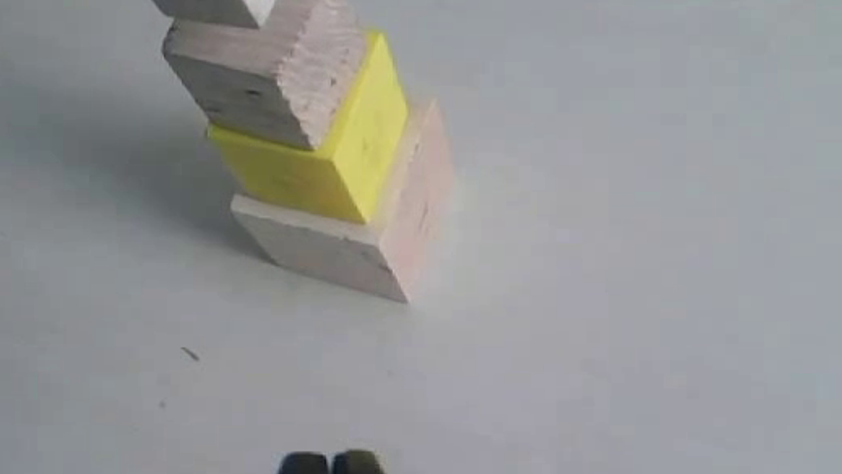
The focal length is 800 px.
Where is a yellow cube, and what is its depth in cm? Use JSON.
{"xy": [335, 182], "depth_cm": 32.5}
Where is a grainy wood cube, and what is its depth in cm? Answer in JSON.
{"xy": [274, 81], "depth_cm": 26.7}
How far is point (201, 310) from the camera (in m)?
0.46
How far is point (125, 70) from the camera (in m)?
0.54
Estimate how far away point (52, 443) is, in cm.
45.8
